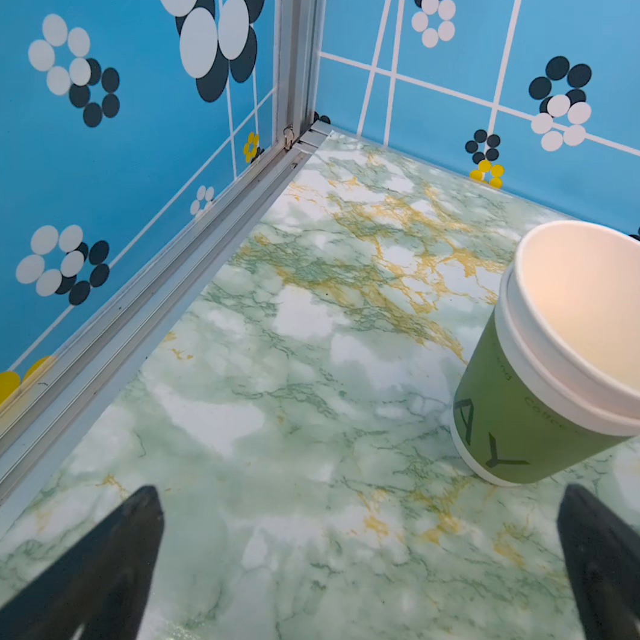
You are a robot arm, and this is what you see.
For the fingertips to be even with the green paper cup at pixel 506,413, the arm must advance 7.9 centimeters.
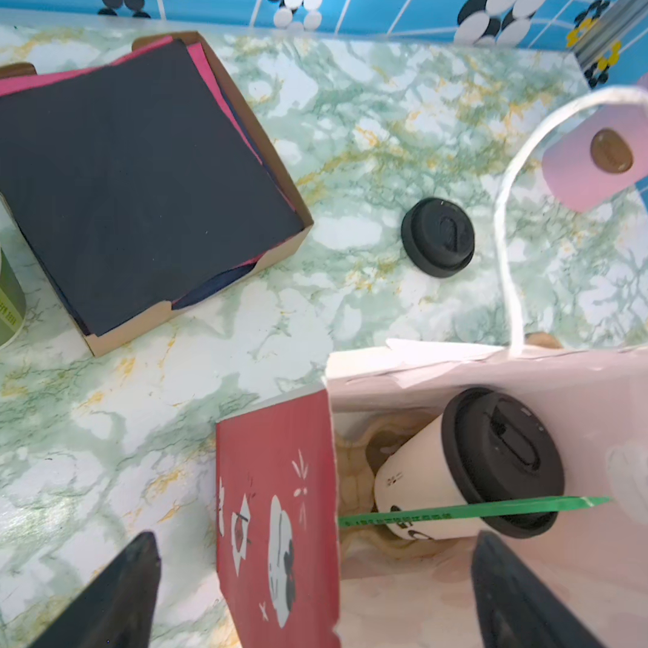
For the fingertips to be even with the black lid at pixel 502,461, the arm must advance 12.5 centimeters.
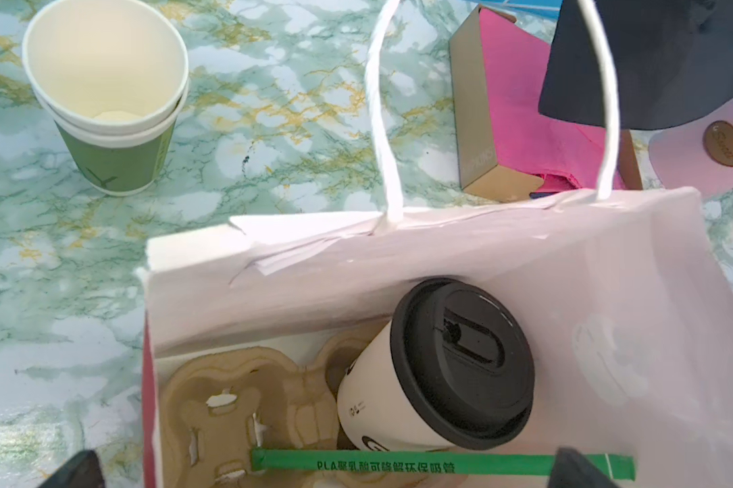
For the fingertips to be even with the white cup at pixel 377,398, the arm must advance 12.8 centimeters.
